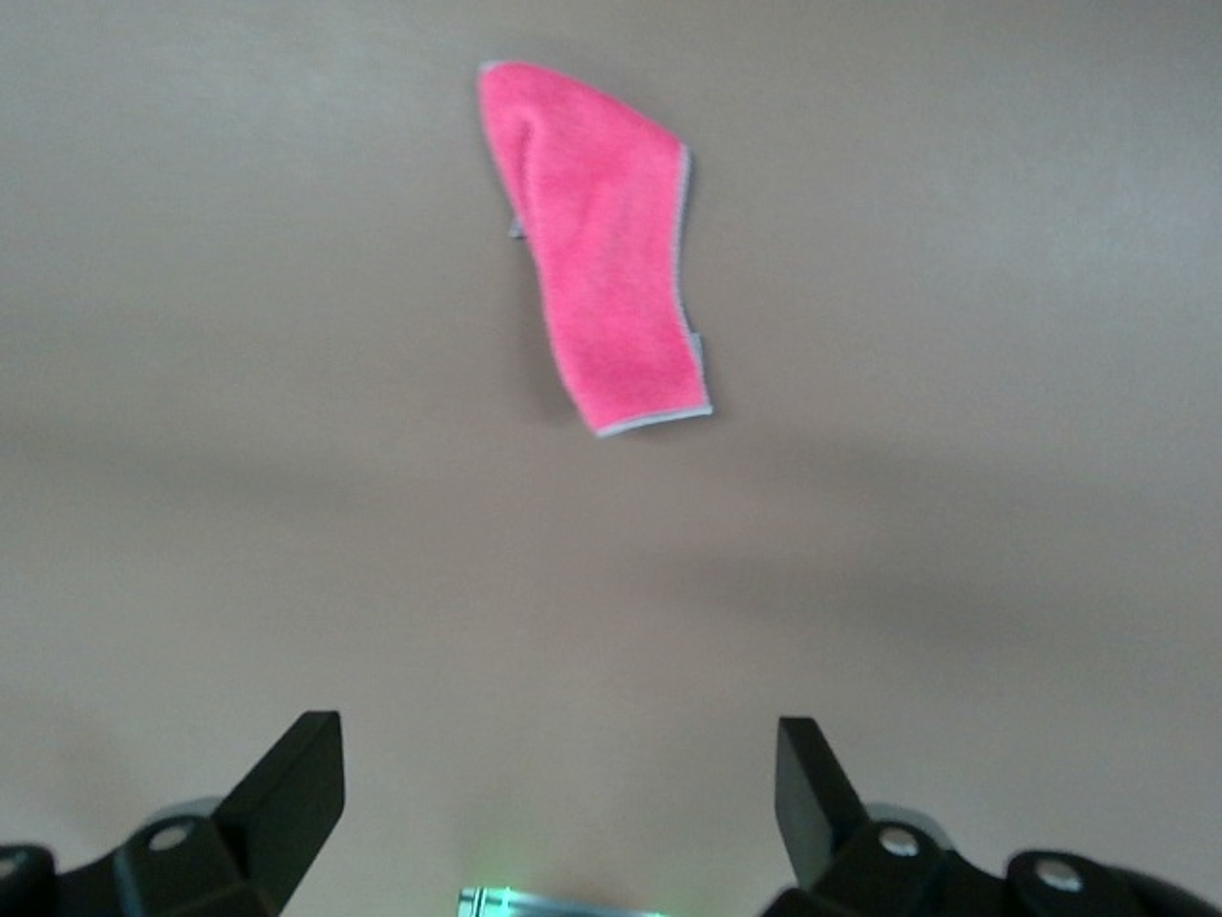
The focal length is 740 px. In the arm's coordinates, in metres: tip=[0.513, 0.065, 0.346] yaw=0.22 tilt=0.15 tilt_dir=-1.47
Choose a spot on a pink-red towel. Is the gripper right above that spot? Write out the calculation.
Pink-red towel: pixel (592, 172)
Going straight down, the gripper lands at: (601, 432)
Error right in the image ≈ -0.003 m
Error up in the image ≈ 0.150 m
Image right, in the arm's axes = (cos(yaw), sin(yaw)) = (cos(0.22), sin(0.22)) = (0.976, 0.218)
Image up, in the arm's axes = (-sin(yaw), cos(yaw)) = (-0.218, 0.976)
Move = error right * image right + error up * image up = -0.003 * (0.976, 0.218) + 0.150 * (-0.218, 0.976) = (-0.036, 0.146) m
Target = tip + move = (0.513, 0.065) + (-0.036, 0.146) = (0.477, 0.211) m
Length of the move = sqrt((-0.036)^2 + 0.146^2) = 0.150 m
Lined up (within 0.02 m)? 0.150 >= 0.02, so no
